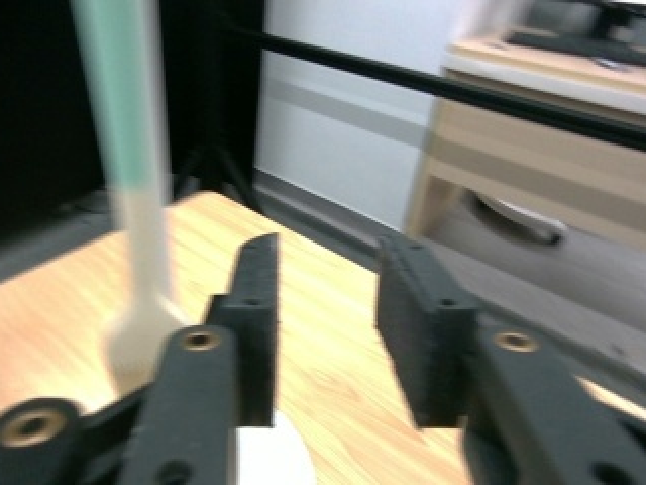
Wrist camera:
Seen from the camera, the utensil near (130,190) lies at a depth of 0.17 metres.
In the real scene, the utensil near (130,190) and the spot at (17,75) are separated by 1.50 metres, point to point.
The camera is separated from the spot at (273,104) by 1.79 metres.
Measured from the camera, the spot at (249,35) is 1.35 metres away.
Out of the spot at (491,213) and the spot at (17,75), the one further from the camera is the spot at (491,213).
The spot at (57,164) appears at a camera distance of 1.52 metres.
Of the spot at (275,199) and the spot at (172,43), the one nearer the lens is the spot at (172,43).
